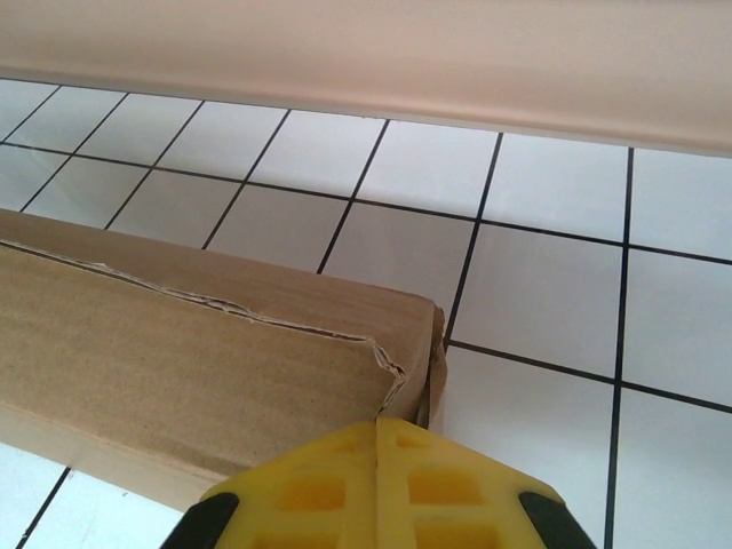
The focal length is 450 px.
- Depth of the spot at (371, 29) from the viewer?
- 0.378 m
- Depth of the spot at (170, 68) from the viewer?
- 0.487 m
- Depth of the spot at (569, 498) from the viewer?
- 0.230 m
- Depth of the spot at (567, 132) from the viewer?
- 0.372 m
- Depth of the spot at (261, 413) from the viewer?
- 0.105 m
- Depth of the spot at (665, 340) from the viewer?
- 0.266 m
